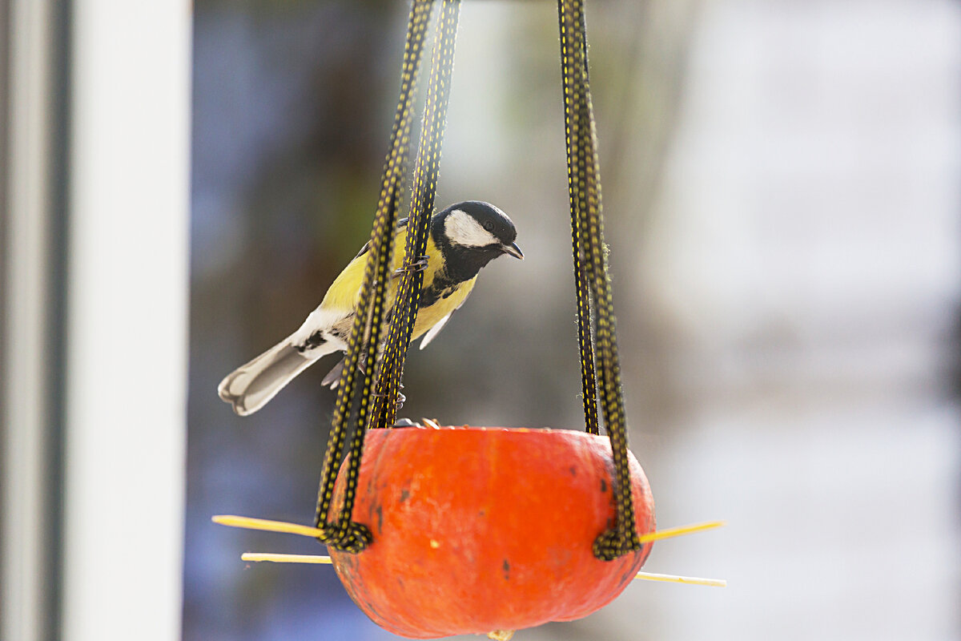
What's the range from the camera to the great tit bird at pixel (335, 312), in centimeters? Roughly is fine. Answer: Roughly 53 cm
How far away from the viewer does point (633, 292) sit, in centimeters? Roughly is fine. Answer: Roughly 77 cm
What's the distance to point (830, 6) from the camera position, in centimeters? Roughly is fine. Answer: Roughly 77 cm
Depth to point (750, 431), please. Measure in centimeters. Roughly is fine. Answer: Roughly 77 cm
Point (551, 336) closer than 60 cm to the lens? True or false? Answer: False
